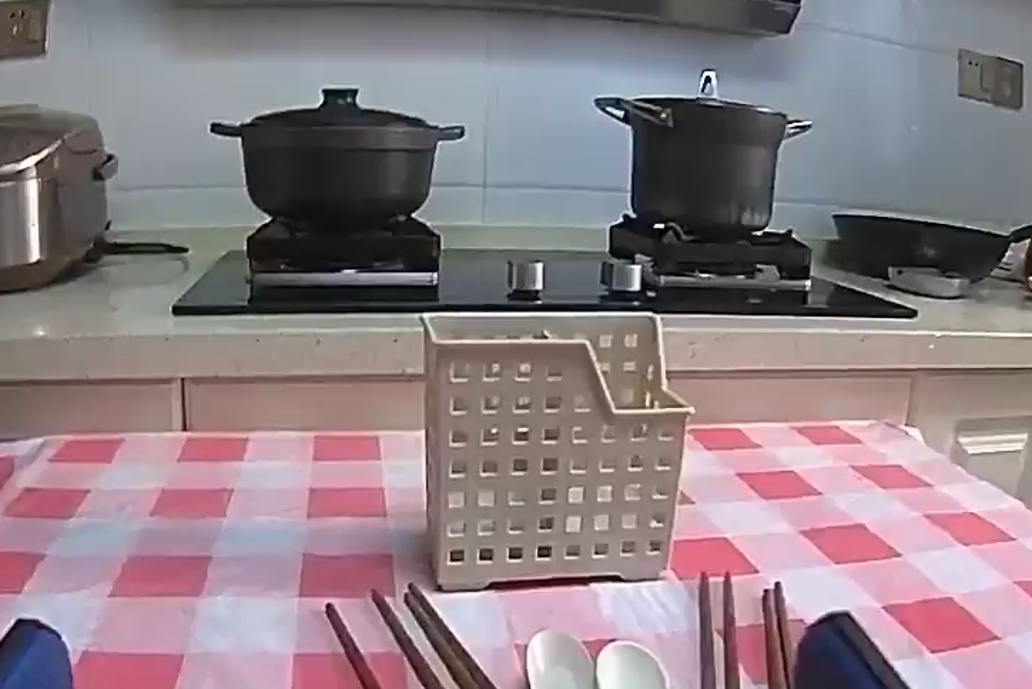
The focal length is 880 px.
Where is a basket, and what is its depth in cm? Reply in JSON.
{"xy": [552, 424], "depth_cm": 47.6}
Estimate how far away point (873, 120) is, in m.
1.364
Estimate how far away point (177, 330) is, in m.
0.739
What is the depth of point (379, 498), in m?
0.637
